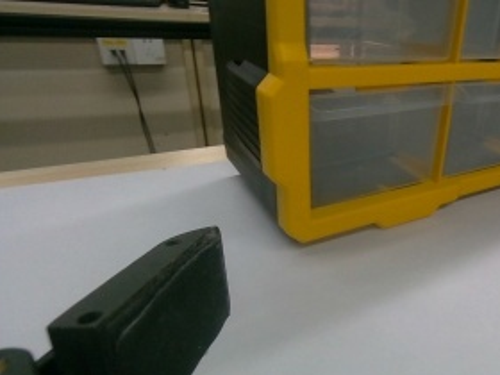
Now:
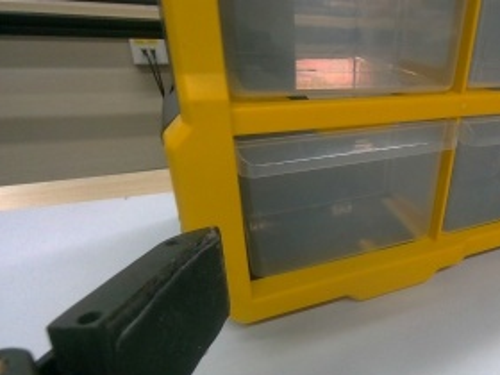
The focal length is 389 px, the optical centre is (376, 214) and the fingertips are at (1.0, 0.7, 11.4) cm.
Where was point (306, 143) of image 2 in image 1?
[352, 97]
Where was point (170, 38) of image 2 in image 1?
[269, 16]
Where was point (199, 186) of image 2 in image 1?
[284, 127]
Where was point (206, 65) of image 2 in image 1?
[294, 36]
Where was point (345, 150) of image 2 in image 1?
[378, 103]
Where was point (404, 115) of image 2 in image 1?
[417, 78]
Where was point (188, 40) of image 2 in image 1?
[284, 17]
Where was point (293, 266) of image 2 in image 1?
[336, 200]
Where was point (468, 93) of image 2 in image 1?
[460, 63]
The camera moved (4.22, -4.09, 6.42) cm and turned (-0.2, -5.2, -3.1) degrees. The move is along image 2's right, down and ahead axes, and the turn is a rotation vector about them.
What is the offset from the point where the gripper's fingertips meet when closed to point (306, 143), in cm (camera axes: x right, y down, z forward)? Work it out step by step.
Match in image 1: (352, 97)
Lens distortion: small
Without the rotation = (352, 97) rotated by (0.2, 5.2, 3.1) degrees = (394, 95)
Parallax in x = 394 - 306 = 88 px
Pixels from centre = 394 - 376 = 18 px
Depth = (focal length × move right - pixels from centre × move ahead) / parallax = (389 × 4.22 - 18 × 6.42) / 88 = (1641.58 - 115.56) / 88 = 1526.02 / 88 = 17.3 cm
Right of the camera = (x - centre x) × depth / focal length = (306 - 376) × 17.3 / 389 = -3.1 cm
Down from the camera = (y - centre y) × depth / focal length = (143 - 214) × 17.3 / 389 = -3.2 cm
Offset = (right, down, depth) - fingertips = (-3.1, -3.2, 17.3) - (1.0, 0.7, 11.4) = (-4.1, -3.9, 5.9) cm
Would the fingertips close on that exact spot? no
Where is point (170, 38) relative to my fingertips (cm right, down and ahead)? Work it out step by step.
Match in image 1: (269, 16)
Lens distortion: small
Without the rotation = (269, 16) rotated by (0.2, 5.2, 3.1) degrees = (317, 14)
Parallax in x = 317 - 170 = 147 px
Pixels from centre = 317 - 376 = -59 px
Depth = (focal length × move right - pixels from centre × move ahead) / parallax = (389 × 4.22 - (-59) × 6.42) / 147 = (1641.58 - (-378.78)) / 147 = 2020.36 / 147 = 13.7 cm
Right of the camera ≈ -7.4 cm
Down from the camera ≈ -6.3 cm
Offset = (right, down, depth) - fingertips = (-7.4, -6.3, 13.7) - (1.0, 0.7, 11.4) = (-8.4, -7.0, 2.3) cm
Would the fingertips close on that exact spot? no
